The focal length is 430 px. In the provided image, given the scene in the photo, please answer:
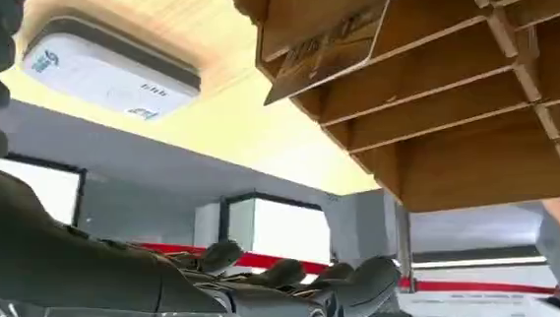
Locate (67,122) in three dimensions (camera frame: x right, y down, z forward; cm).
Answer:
(-127.8, -21.5, 259.2)

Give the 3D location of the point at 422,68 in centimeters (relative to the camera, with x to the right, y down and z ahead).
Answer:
(6.8, -4.3, 20.2)

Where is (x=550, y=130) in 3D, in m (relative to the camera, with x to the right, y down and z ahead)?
(0.123, -0.013, 0.190)

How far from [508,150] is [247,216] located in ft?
11.638

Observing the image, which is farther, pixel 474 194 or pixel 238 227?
pixel 238 227

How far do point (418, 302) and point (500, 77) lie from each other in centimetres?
758.4

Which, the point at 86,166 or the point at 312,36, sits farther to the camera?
the point at 86,166

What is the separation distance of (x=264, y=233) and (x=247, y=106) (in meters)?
3.283

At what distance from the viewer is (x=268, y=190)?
368.9 centimetres

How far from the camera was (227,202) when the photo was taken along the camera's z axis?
3987 mm

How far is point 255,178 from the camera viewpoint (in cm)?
339.0

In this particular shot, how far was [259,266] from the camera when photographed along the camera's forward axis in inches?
55.87

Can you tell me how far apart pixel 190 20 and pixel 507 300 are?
7002 mm

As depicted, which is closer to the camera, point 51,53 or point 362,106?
point 362,106

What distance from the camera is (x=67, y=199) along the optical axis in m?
3.153

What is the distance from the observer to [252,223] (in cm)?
365.6

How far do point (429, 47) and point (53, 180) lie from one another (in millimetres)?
3394

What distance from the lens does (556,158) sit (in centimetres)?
21.7

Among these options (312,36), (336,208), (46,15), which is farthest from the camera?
(336,208)

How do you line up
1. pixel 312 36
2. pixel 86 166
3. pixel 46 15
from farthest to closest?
pixel 86 166 → pixel 46 15 → pixel 312 36

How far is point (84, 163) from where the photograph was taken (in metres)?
3.232

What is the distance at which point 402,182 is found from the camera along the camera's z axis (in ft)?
0.907

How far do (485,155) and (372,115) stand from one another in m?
0.070
